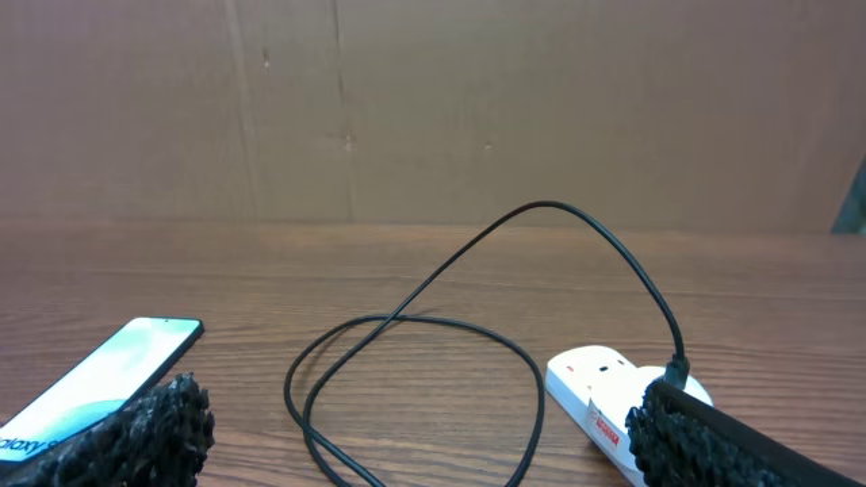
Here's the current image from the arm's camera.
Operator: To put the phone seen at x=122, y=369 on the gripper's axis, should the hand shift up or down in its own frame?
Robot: Down
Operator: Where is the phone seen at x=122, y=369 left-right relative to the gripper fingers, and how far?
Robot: 25.5 centimetres to the left
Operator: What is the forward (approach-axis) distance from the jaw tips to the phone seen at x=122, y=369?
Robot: About 21.0 centimetres
